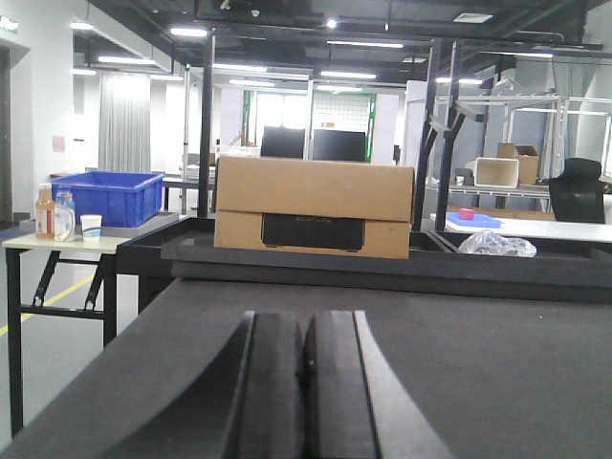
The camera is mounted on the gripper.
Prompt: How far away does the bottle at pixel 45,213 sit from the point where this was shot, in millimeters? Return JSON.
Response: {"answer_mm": 1646}

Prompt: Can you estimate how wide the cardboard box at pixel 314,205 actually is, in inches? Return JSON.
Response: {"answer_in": 8.9}

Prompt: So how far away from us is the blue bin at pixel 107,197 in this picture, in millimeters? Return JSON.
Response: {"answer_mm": 1724}

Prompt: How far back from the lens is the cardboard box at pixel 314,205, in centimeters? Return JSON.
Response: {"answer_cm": 110.5}

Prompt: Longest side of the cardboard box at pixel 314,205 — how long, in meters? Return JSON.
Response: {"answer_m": 0.452}

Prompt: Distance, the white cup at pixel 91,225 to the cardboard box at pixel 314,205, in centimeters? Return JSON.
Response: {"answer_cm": 92.7}

